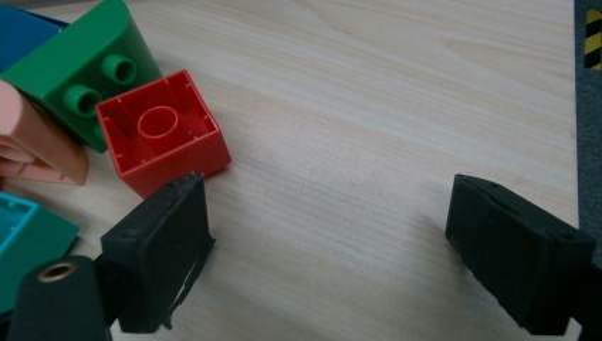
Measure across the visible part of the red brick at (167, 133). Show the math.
Physical span ≈ 3.1 cm
Opposite edges: (111, 156), (212, 116)
Span in the image = √((212 − 111)² + (156 − 116)²) = 109 px
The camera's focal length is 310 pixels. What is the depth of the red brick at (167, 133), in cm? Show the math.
Distance from the camera = focal length × physical span / span in the image = 310 × 3.1 / 109 = 8.8 cm
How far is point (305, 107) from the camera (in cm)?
13.0
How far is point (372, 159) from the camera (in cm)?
11.7
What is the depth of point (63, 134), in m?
0.11
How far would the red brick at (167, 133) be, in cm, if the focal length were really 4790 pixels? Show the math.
Distance from the camera = focal length × physical span / span in the image = 4790 × 3.1 / 109 = 136.2 cm
